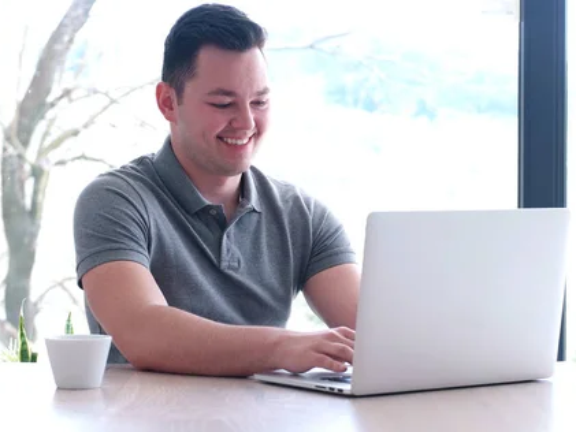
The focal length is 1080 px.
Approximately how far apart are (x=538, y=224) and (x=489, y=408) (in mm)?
325

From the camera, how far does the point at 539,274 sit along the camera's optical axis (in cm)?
174

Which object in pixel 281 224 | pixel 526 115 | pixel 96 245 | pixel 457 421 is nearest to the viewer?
pixel 457 421

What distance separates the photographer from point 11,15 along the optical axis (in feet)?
10.9

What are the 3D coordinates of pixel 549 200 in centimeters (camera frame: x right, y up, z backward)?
(78, 5, -323)

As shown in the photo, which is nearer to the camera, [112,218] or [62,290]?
[112,218]

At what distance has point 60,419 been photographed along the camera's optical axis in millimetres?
1433

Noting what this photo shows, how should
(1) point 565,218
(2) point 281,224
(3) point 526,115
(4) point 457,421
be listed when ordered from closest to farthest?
(4) point 457,421 → (1) point 565,218 → (2) point 281,224 → (3) point 526,115

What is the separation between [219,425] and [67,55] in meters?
2.15

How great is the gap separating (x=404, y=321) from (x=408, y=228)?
139mm

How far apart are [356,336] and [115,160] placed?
190 cm

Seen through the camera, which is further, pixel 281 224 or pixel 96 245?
pixel 281 224

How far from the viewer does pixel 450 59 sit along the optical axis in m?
3.32

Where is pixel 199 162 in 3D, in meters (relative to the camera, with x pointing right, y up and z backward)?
(-0.20, 0.12, -2.44)

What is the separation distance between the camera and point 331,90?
10.9 ft

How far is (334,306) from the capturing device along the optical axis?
2.43 metres

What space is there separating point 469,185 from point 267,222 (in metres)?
1.06

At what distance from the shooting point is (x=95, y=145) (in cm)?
333

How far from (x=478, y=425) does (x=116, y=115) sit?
7.03ft

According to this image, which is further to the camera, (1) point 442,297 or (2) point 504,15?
(2) point 504,15

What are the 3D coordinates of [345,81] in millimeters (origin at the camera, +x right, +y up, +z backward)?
(176, 414, -3326)

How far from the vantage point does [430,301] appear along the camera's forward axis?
1.61m

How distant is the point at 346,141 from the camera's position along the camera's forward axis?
3332mm
